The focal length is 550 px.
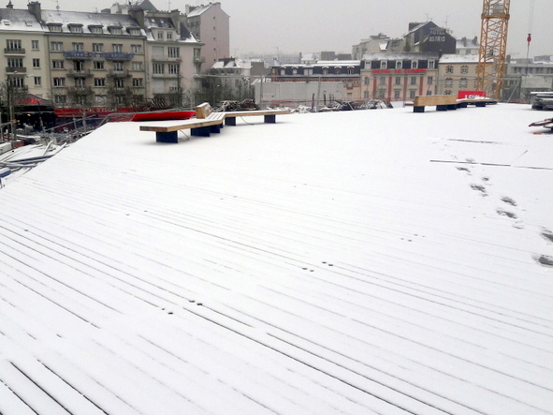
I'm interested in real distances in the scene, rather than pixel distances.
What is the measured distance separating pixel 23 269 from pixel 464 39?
8182 centimetres

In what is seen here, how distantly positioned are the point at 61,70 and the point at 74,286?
4972 centimetres

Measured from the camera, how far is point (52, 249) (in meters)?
4.80

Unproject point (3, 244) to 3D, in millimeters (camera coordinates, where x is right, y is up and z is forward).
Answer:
(-2557, -350, 4998)

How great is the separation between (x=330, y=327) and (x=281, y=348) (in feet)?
1.31

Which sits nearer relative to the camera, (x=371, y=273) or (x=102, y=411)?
(x=102, y=411)

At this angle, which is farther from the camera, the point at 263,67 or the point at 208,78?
the point at 263,67

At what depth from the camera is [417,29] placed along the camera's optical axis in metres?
66.3

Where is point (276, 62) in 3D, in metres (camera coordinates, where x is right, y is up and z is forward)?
(-0.03, 20.10, 75.89)

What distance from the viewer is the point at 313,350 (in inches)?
120

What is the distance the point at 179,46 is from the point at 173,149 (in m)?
47.5

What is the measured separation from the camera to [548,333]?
3.23 meters

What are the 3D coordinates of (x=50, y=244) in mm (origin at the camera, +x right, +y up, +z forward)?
(-2084, -344, 4931)

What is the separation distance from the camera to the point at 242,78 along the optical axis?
196 ft

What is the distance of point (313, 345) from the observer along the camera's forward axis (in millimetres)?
3101

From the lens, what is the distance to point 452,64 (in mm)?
61331

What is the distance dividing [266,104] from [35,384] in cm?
4732

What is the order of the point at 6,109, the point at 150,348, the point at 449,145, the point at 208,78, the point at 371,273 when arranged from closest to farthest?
the point at 150,348, the point at 371,273, the point at 449,145, the point at 6,109, the point at 208,78

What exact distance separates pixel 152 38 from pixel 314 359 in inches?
2149

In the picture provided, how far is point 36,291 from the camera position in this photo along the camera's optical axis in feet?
12.8

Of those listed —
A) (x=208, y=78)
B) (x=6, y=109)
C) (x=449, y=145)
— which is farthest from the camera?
(x=208, y=78)

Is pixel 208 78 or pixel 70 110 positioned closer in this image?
pixel 70 110

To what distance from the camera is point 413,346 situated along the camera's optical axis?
3.10 metres
